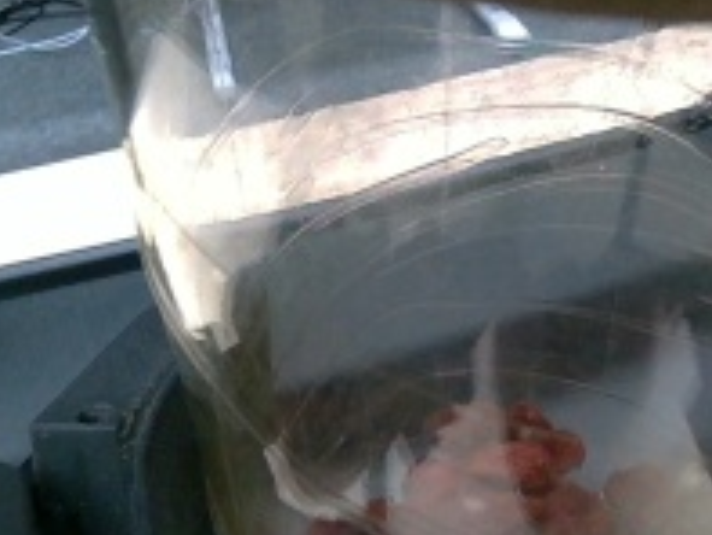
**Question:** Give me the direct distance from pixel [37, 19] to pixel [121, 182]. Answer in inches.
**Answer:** 72.9 inches.

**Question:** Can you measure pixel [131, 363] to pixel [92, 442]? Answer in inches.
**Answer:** 0.5 inches.

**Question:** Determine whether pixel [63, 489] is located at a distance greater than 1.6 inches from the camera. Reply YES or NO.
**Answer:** YES.

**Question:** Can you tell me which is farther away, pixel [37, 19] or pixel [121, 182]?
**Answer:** Pixel [37, 19].

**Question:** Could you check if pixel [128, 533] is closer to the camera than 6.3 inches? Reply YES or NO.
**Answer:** YES.

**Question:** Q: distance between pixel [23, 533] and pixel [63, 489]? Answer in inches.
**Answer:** 0.4 inches.

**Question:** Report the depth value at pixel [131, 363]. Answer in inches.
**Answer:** 3.2 inches.

